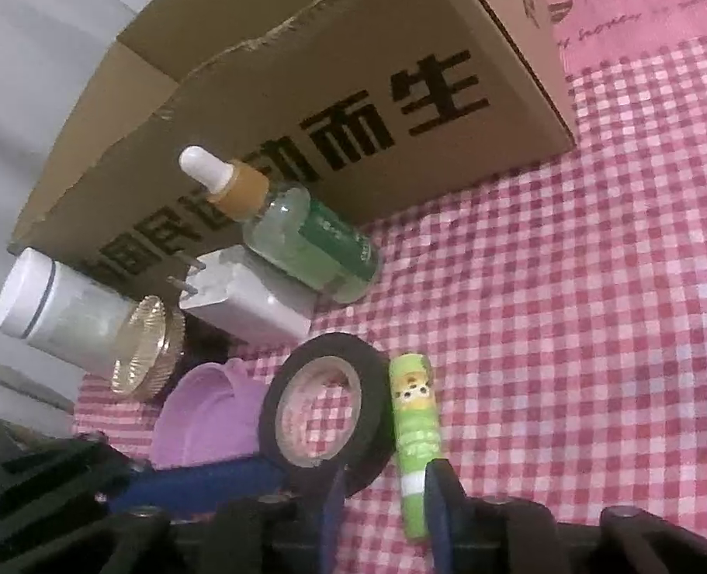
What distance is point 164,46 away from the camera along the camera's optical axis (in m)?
0.425

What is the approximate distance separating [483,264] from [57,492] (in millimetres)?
176

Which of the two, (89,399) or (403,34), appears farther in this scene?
(89,399)

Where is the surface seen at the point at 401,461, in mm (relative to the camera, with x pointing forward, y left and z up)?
(196, -17, -61)

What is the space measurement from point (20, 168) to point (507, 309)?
129.6cm

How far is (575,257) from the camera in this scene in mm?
191

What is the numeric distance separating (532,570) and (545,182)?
0.176m

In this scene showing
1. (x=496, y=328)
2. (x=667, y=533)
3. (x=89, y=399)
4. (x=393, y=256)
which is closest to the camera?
(x=667, y=533)

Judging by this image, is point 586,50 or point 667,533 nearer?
point 667,533

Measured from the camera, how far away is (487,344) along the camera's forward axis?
19.9 cm

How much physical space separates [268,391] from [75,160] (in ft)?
0.799

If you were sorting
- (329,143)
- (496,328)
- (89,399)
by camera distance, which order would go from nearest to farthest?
(496,328) < (329,143) < (89,399)

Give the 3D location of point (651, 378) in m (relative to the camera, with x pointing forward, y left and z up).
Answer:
(0.155, -0.089, -0.026)

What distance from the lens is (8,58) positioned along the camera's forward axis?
3.643 feet

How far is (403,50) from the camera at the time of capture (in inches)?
7.04

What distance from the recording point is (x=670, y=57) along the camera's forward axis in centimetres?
19.9

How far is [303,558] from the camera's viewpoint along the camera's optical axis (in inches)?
3.24

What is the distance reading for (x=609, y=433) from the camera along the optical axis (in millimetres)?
156

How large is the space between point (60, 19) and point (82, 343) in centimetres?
127.1

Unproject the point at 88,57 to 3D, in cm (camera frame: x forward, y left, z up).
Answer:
(124.9, 66.2, 57.7)

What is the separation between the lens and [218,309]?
252 mm

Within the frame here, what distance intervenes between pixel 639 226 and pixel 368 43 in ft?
0.358
